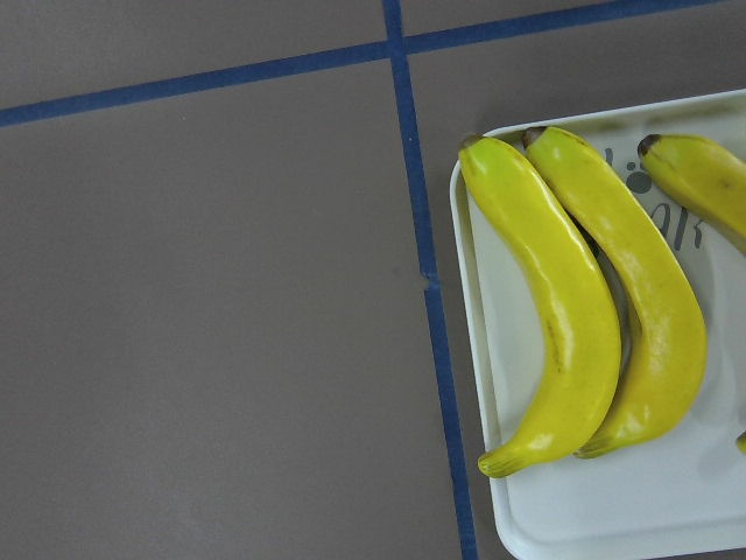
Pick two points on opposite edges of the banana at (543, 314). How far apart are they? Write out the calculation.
Physical span ≈ 16.1 cm
Opposite edges: (535, 170), (552, 459)
Span in pixels = √((552 - 535)² + (459 - 170)²) = 289 px
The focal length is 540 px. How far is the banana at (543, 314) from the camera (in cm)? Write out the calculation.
Distance from the camera = focal length × physical span / span in pixels = 540 × 16.1 / 289 = 30.1 cm
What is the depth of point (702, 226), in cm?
31.6
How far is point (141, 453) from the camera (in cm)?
35.0
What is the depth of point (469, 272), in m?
0.319
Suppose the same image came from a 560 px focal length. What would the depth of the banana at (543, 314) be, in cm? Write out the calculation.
Distance from the camera = focal length × physical span / span in pixels = 560 × 16.1 / 289 = 31.2 cm
